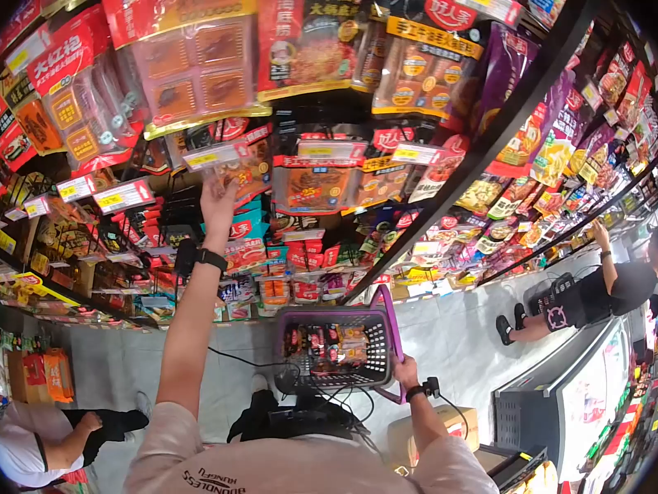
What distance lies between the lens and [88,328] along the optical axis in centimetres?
106.8

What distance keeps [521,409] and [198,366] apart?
198.0cm

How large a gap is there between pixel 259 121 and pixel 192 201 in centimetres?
32.2

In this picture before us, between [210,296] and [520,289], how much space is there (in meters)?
2.715

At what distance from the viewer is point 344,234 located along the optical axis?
38.99 inches

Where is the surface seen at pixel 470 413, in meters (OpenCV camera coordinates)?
(0.803, 0.921, 1.022)

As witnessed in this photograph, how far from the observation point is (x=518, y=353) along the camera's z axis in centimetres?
161.1

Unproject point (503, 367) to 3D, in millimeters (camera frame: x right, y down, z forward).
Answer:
(1484, 1003, 1574)

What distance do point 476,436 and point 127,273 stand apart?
6.546ft

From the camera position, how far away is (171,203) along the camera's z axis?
1.998ft

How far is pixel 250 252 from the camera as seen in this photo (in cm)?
74.0

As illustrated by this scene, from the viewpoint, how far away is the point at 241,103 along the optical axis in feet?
1.030

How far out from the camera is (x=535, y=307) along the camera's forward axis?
176.8 centimetres

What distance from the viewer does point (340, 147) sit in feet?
1.189

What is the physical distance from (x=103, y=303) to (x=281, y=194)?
1167 mm

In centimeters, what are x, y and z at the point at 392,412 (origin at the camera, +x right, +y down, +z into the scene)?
(43.7, 111.4, 140.8)

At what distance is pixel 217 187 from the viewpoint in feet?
1.589

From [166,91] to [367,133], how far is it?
340 mm
